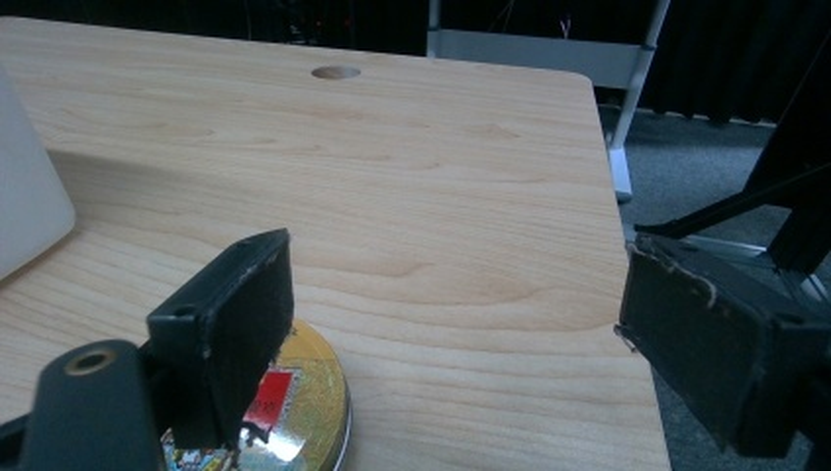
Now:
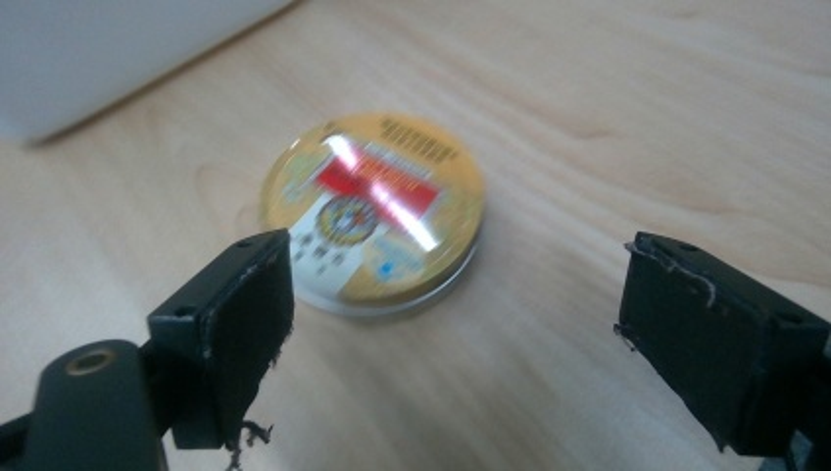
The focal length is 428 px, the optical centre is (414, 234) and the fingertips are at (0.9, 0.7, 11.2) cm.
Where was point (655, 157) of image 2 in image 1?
[465, 271]
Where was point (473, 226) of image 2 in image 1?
[341, 393]
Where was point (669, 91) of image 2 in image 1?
[450, 218]
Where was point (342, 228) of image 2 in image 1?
[189, 464]
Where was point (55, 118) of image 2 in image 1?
out of view
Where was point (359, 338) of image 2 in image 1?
out of view
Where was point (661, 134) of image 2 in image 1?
[461, 251]
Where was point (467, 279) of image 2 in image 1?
[354, 453]
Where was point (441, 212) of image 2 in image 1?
[303, 394]
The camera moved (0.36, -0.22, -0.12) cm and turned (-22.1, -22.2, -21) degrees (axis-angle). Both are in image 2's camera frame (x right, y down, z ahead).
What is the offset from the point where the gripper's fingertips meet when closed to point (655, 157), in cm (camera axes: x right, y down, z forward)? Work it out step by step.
In image 1: (465, 271)
Lens distortion: small, but there's too little parallax to triangulate reliably
Depth by eye ≈ 17.0 cm
Right of the camera = (x - centre x) × depth / focal length = (655 - 414) × 17.0 / 428 = 9.6 cm
Down from the camera = (y - centre y) × depth / focal length = (157 - 234) × 17.0 / 428 = -3.1 cm
From the fingertips = (right, down, depth) - fingertips = (9.6, -3.1, 17.0) - (0.9, 0.7, 11.2) = (8.7, -3.8, 5.8) cm
If I closed now, would that point be between the fingertips? no
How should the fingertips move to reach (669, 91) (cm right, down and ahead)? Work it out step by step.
In image 1: (450, 218)
Lens distortion: small, but there's too little parallax to triangulate reliably
Depth by eye ≈ 18.8 cm
Right of the camera ≈ 11.3 cm
Down from the camera ≈ -6.4 cm
From the fingertips = (right, down, depth) - fingertips = (11.3, -6.4, 18.8) - (0.9, 0.7, 11.2) = (10.4, -7.1, 7.6) cm
If I closed now, would that point be between the fingertips? no
